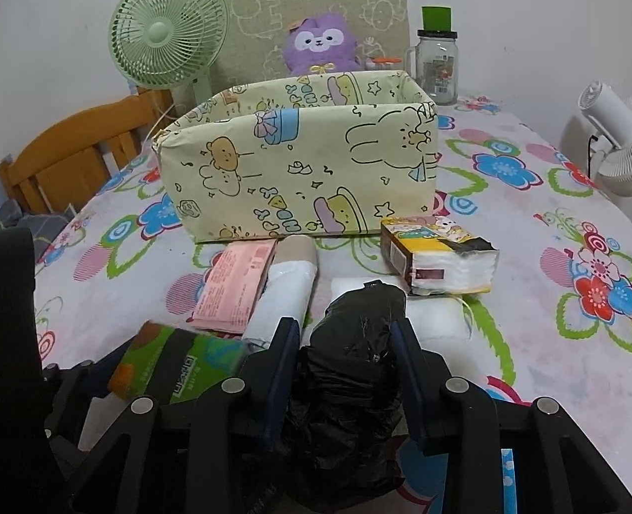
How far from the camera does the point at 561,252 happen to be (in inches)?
7.19

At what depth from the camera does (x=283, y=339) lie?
0.102m

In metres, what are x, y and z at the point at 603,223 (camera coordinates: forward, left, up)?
(0.195, -0.271, 0.030)

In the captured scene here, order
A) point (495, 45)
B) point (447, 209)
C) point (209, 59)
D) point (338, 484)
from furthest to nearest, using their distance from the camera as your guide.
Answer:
point (495, 45), point (209, 59), point (447, 209), point (338, 484)

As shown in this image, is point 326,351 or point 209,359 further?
point 209,359

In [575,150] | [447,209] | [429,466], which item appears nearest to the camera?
[429,466]

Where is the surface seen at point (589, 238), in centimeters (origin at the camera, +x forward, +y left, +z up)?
(18.6, -23.4, 1.4)

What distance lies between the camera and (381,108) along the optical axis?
16.0 centimetres

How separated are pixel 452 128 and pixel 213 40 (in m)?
0.402

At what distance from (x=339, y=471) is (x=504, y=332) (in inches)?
4.82

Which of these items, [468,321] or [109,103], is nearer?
[468,321]

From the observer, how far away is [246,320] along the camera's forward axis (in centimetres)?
17.9

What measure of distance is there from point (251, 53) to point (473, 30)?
498 millimetres

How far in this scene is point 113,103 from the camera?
0.605 metres

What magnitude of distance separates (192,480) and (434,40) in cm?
58.9

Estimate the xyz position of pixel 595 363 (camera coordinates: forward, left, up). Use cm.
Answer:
(11.6, -16.1, -6.5)

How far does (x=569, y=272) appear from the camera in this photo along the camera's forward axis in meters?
0.168

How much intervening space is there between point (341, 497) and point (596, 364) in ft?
0.519

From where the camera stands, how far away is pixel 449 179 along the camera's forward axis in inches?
10.92

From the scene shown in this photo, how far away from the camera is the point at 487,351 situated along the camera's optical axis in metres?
0.144

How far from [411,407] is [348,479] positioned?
0.043 m

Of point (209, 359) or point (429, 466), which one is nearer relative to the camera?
point (429, 466)

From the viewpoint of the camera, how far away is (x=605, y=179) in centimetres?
46.7
